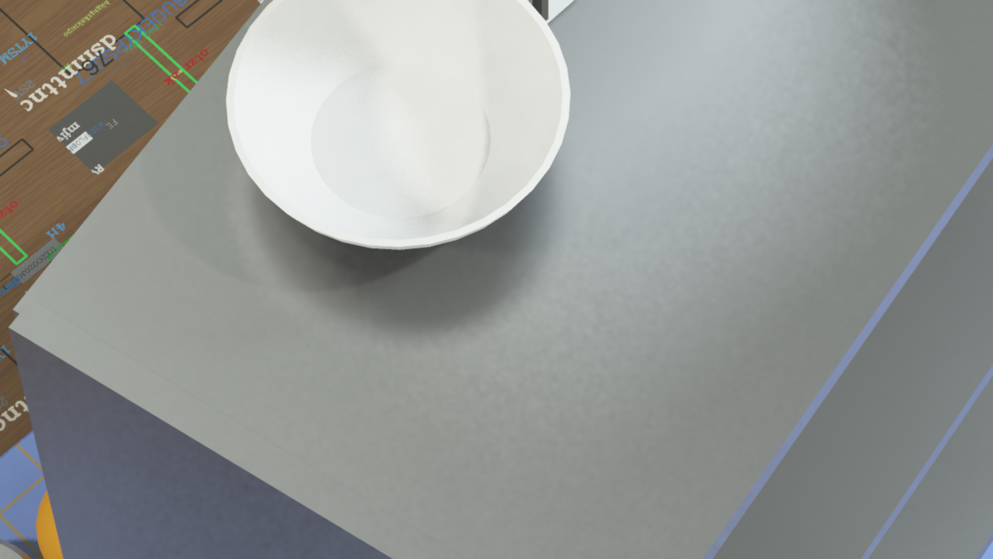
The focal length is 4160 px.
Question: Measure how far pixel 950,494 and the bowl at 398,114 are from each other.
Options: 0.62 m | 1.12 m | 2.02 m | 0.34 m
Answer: 0.62 m

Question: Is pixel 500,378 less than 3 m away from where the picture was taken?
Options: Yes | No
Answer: Yes

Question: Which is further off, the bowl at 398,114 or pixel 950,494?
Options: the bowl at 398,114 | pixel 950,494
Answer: pixel 950,494

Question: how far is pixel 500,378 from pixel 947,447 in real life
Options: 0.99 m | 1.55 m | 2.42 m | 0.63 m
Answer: 0.63 m

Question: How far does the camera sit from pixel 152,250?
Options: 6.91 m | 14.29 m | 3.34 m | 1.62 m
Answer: 1.62 m

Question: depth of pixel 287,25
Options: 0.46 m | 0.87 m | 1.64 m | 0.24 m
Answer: 1.64 m

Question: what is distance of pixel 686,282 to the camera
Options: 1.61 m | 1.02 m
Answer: 1.61 m

